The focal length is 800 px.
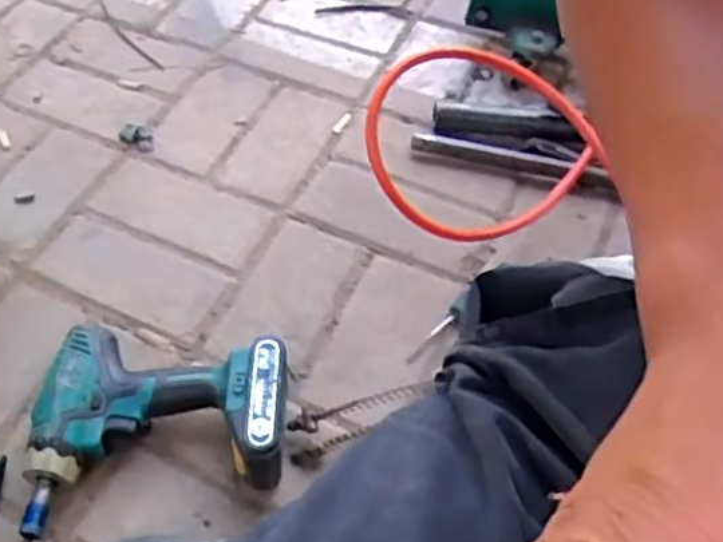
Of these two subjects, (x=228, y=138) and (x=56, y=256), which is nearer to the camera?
(x=56, y=256)

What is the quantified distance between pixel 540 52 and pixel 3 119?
0.625 m

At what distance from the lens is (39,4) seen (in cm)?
99.7

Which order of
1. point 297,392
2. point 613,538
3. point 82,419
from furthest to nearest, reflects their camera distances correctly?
point 297,392 > point 82,419 > point 613,538

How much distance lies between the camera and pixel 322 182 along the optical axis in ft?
2.851

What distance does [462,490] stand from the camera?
0.278m

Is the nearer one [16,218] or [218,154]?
[16,218]

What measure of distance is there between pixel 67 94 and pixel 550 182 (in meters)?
0.552

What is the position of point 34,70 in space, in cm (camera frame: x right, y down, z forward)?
(-39.5, -24.5, 91.7)

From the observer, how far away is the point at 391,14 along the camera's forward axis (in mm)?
1053

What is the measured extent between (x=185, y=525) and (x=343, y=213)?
36.5 centimetres

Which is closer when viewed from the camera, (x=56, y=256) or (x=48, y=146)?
(x=56, y=256)

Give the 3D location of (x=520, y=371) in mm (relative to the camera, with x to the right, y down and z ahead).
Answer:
(54, 36, 303)

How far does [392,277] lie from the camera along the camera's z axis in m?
0.814

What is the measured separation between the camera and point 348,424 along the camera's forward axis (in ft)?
2.208

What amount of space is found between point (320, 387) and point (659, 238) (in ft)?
1.730

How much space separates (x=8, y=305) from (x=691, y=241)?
0.657 m

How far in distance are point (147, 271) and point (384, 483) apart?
528 mm

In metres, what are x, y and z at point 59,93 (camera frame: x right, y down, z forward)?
(-0.356, -0.212, 0.902)

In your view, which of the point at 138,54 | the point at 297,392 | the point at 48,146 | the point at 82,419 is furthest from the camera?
the point at 138,54

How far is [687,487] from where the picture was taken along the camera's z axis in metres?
0.169

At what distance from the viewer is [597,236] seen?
86.8 cm

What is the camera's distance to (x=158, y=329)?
732 millimetres
